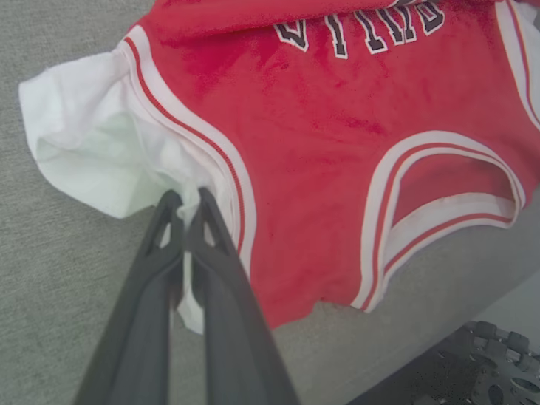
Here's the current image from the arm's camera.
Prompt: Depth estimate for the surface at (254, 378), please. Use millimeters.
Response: 59 mm

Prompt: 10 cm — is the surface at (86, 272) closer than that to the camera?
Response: no

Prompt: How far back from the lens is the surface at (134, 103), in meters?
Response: 0.148 m

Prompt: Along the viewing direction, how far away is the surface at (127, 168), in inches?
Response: 5.6 in

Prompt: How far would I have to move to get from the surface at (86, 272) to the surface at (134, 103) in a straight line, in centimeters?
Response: 7.7 cm

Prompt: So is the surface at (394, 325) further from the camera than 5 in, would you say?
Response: yes

